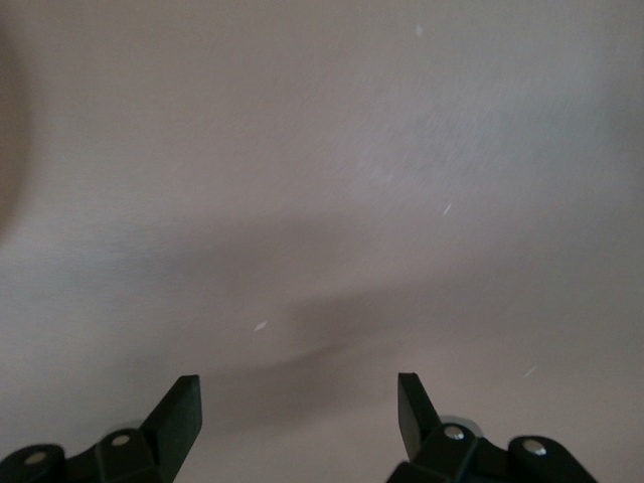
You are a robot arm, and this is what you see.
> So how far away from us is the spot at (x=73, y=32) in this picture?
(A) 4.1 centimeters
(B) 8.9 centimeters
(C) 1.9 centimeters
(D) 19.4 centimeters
(D) 19.4 centimeters
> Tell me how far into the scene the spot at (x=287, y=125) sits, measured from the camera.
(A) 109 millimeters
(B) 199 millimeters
(B) 199 millimeters
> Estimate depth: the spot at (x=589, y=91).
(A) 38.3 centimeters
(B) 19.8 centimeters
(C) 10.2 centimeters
(B) 19.8 centimeters
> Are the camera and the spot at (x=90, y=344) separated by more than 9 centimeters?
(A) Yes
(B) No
(A) Yes
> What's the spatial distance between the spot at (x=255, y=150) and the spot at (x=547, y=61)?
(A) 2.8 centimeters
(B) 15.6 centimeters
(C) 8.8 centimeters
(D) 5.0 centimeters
(B) 15.6 centimeters
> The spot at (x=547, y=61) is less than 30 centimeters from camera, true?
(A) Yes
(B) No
(A) Yes
